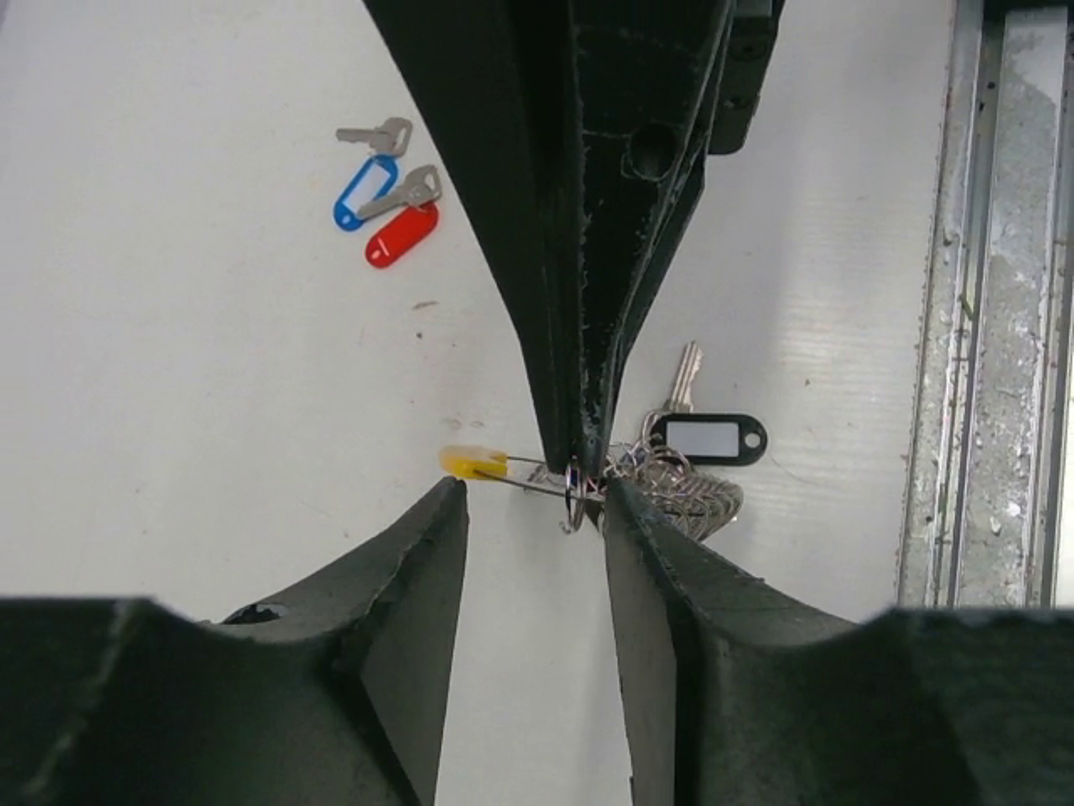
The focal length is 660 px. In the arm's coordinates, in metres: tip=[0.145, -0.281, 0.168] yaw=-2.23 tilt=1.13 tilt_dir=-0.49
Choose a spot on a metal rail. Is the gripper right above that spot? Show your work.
Metal rail: at (1001, 303)
Spot straight below the gripper: (661, 523)
Error right in the image ≈ 0.138 m
Error up in the image ≈ 0.084 m
Image right, in the arm's axes = (cos(yaw), sin(yaw)) = (cos(-2.23), sin(-2.23)) = (-0.612, -0.790)
Image up, in the arm's axes = (-sin(yaw), cos(yaw)) = (0.790, -0.612)
Move = error right · image right + error up · image up = 0.138 · (-0.612, -0.790) + 0.084 · (0.790, -0.612) = (-0.018, -0.160) m
Goal = tip + move = (0.145, -0.281) + (-0.018, -0.160) = (0.127, -0.441) m
Distance to move = √((-0.018)² + (-0.160)²) = 0.161 m
Lined up (within 0.02 m)? 0.161 ≥ 0.02, so no
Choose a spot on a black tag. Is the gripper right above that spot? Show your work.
Black tag: at (707, 440)
Spot straight below the gripper: (661, 523)
Error right in the image ≈ 0.021 m
Error up in the image ≈ 0.035 m
Image right, in the arm's axes = (cos(yaw), sin(yaw)) = (cos(-2.23), sin(-2.23)) = (-0.612, -0.790)
Image up, in the arm's axes = (-sin(yaw), cos(yaw)) = (0.790, -0.612)
Move = error right · image right + error up · image up = 0.021 · (-0.612, -0.790) + 0.035 · (0.790, -0.612) = (0.015, -0.038) m
Goal = tip + move = (0.145, -0.281) + (0.015, -0.038) = (0.160, -0.319) m
Distance to move = √(0.015² + (-0.038)²) = 0.041 m
Lined up (within 0.02 m)? 0.041 ≥ 0.02, so no
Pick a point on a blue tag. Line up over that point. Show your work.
Blue tag: at (361, 192)
Spot straight below the gripper: (661, 523)
Error right in the image ≈ -0.163 m
Error up in the image ≈ 0.189 m
Image right, in the arm's axes = (cos(yaw), sin(yaw)) = (cos(-2.23), sin(-2.23)) = (-0.612, -0.790)
Image up, in the arm's axes = (-sin(yaw), cos(yaw)) = (0.790, -0.612)
Move = error right · image right + error up · image up = -0.163 · (-0.612, -0.790) + 0.189 · (0.790, -0.612) = (0.249, 0.013) m
Goal = tip + move = (0.145, -0.281) + (0.249, 0.013) = (0.394, -0.268) m
Distance to move = √(0.249² + 0.013²) = 0.249 m
Lined up already (within 0.02 m)? 0.249 ≥ 0.02, so no
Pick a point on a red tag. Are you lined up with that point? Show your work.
Red tag: at (401, 235)
Spot straight below the gripper: (661, 523)
Error right in the image ≈ -0.135 m
Error up in the image ≈ 0.158 m
Image right, in the arm's axes = (cos(yaw), sin(yaw)) = (cos(-2.23), sin(-2.23)) = (-0.612, -0.790)
Image up, in the arm's axes = (-sin(yaw), cos(yaw)) = (0.790, -0.612)
Move = error right · image right + error up · image up = -0.135 · (-0.612, -0.790) + 0.158 · (0.790, -0.612) = (0.207, 0.010) m
Goal = tip + move = (0.145, -0.281) + (0.207, 0.010) = (0.352, -0.271) m
Distance to move = √(0.207² + 0.010²) = 0.207 m
Lined up (within 0.02 m)? 0.207 ≥ 0.02, so no
